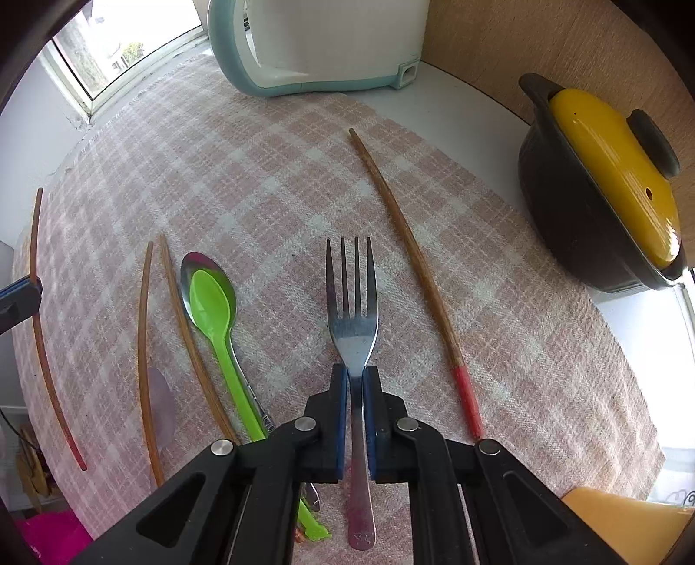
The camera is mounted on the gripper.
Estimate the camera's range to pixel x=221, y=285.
142 millimetres
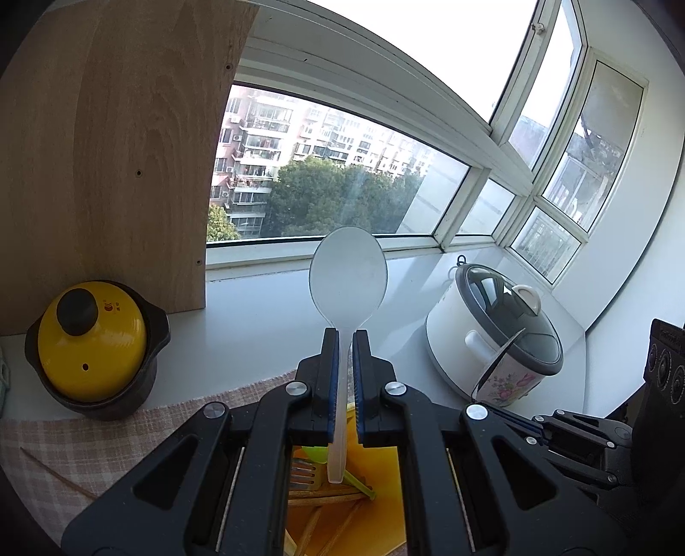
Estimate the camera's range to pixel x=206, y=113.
215 millimetres
